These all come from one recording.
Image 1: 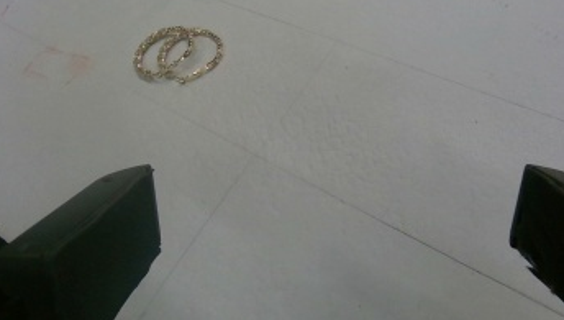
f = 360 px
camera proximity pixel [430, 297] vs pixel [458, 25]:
pixel [430, 297]
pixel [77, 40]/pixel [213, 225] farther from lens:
pixel [77, 40]
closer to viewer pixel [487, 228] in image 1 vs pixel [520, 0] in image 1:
pixel [487, 228] in image 1
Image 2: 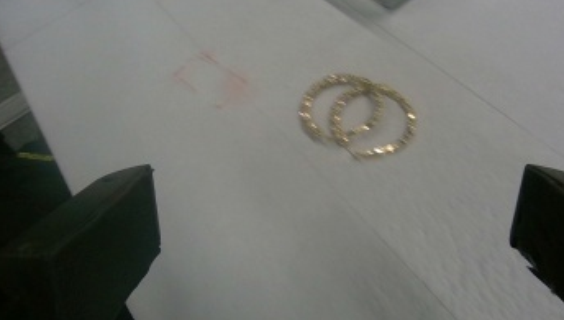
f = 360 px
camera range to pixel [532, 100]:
18 cm
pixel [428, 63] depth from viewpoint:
20 cm
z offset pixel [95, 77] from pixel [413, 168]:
7 cm
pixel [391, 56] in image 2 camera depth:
20 cm
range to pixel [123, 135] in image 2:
21 cm
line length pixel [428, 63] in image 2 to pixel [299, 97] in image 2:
8 cm
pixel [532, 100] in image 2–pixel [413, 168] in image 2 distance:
7 cm
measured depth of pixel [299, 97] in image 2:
20 cm
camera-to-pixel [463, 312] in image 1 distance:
15 cm
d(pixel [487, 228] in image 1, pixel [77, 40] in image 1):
29 cm
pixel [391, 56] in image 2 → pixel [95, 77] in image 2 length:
19 cm
